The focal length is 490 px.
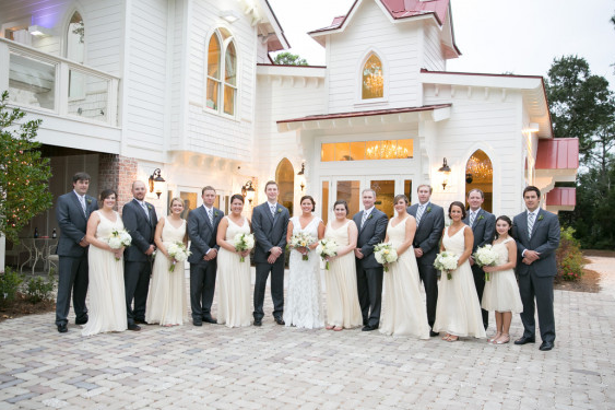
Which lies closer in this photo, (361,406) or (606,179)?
(361,406)

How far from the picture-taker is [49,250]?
40.6 ft

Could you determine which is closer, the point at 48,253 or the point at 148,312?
the point at 148,312

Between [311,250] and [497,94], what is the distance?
8.29m

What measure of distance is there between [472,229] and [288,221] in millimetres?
2754

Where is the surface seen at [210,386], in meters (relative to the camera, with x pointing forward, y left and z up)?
(4.63, 0.92, -1.71)

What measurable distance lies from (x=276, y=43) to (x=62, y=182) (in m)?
9.23

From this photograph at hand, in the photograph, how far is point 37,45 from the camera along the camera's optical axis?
14217mm

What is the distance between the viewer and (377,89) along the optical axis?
1494cm

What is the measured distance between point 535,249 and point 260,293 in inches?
156

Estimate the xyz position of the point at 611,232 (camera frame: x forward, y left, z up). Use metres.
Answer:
(34.88, -21.48, -1.93)

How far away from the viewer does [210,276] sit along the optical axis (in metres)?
7.50

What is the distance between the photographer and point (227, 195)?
15891 millimetres

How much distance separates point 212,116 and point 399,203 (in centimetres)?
859

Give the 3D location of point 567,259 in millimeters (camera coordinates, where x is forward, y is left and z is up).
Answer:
(13643, -7195, -1513)

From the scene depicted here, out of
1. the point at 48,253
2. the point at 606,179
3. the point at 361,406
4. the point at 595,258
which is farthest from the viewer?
the point at 606,179

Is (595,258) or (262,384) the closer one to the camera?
(262,384)

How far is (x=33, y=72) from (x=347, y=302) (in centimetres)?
813

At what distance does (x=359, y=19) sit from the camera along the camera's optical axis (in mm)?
15310

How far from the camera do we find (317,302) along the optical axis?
744 centimetres

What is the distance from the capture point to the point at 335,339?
263 inches

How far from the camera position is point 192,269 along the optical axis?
7.43 m

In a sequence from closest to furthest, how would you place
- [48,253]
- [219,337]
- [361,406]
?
[361,406] → [219,337] → [48,253]
